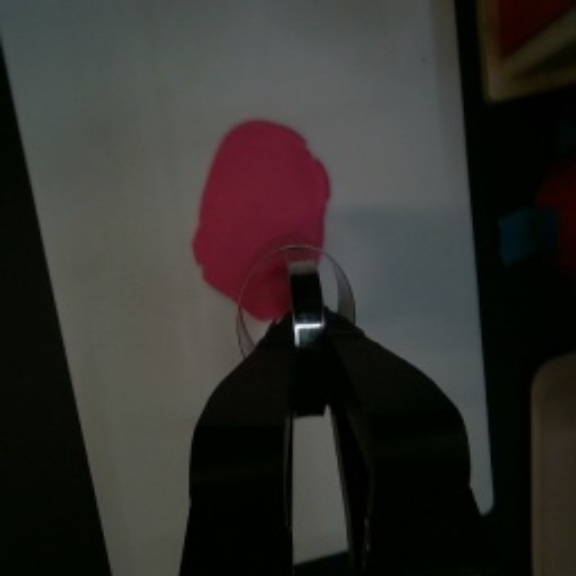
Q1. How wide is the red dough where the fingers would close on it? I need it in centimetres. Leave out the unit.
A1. 7.9

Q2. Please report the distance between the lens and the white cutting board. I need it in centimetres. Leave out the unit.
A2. 22.4

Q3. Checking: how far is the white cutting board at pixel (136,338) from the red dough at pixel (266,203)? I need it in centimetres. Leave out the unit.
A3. 10.5

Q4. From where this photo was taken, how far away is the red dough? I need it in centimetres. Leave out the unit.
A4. 22.3

